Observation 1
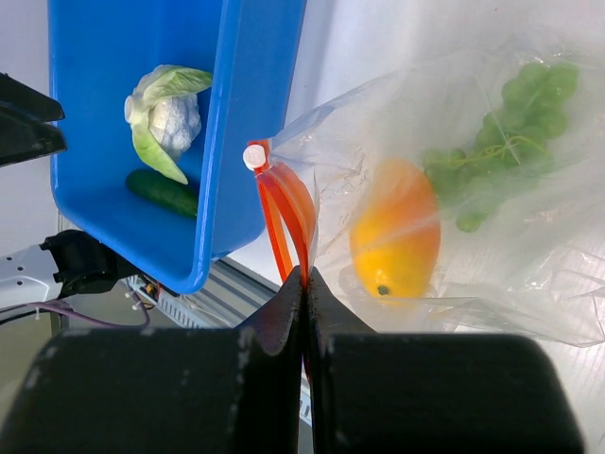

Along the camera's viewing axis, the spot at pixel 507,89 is 29.2 cm out.
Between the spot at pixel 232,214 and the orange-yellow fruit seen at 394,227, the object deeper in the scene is the spot at pixel 232,214.
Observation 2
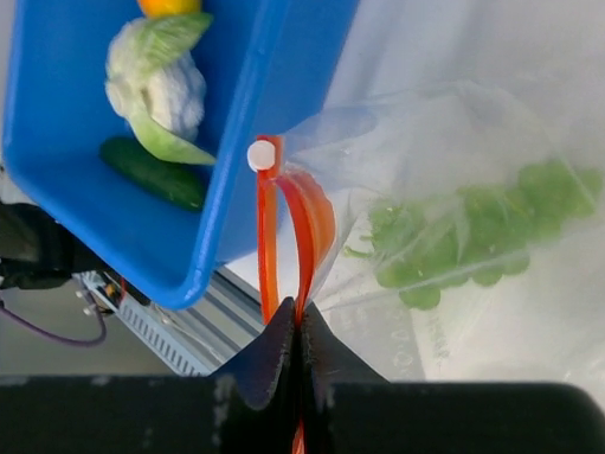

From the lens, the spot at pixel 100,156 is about 52.3 cm away.
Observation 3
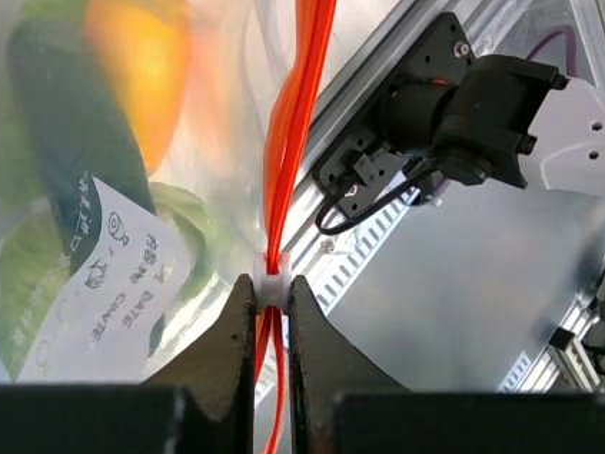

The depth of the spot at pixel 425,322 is 60.8 cm.
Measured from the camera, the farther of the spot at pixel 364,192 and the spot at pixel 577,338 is the spot at pixel 577,338.
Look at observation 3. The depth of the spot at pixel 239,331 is 10.4 cm.
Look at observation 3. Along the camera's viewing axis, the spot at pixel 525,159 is 36.1 cm out.
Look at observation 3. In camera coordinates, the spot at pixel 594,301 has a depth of 82.5 cm.
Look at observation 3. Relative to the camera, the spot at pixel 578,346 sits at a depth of 78.4 cm.
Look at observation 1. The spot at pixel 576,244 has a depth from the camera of 28.2 cm.
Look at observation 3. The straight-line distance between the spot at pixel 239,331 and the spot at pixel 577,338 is 78.9 cm.
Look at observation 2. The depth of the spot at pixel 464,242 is 34.3 cm.
